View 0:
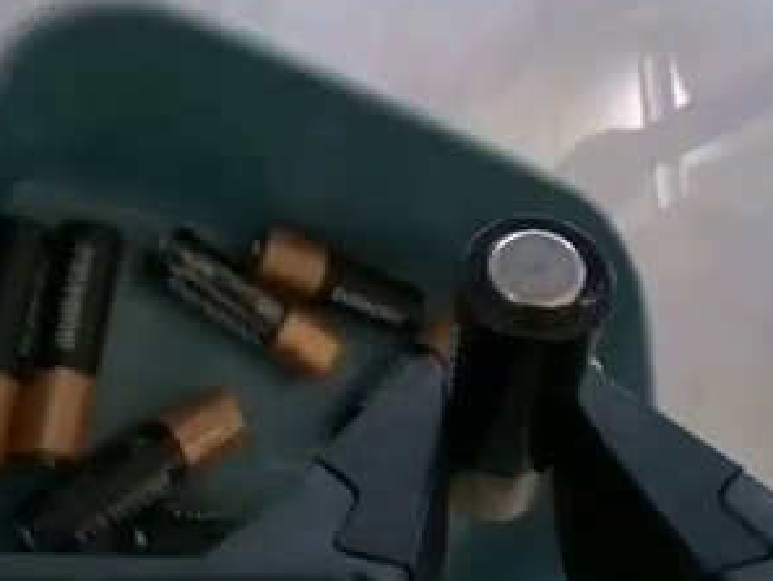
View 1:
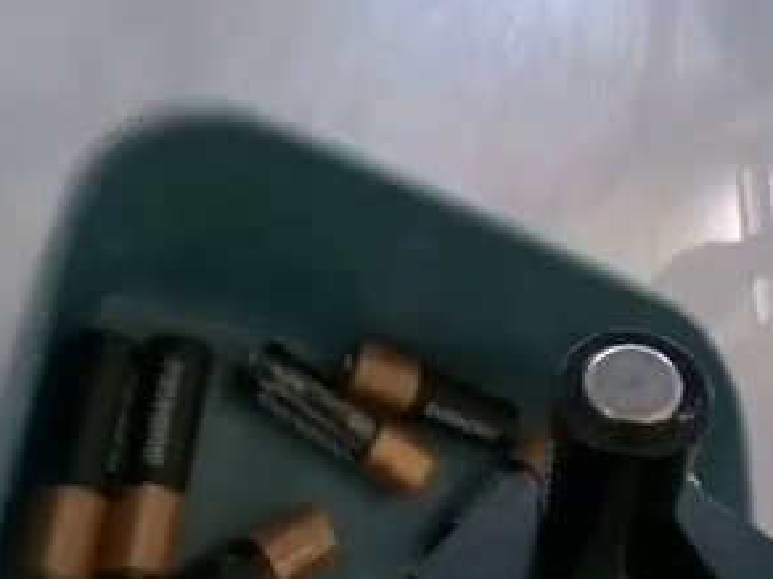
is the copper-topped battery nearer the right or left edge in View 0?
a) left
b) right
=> a) left
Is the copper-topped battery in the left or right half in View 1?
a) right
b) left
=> b) left
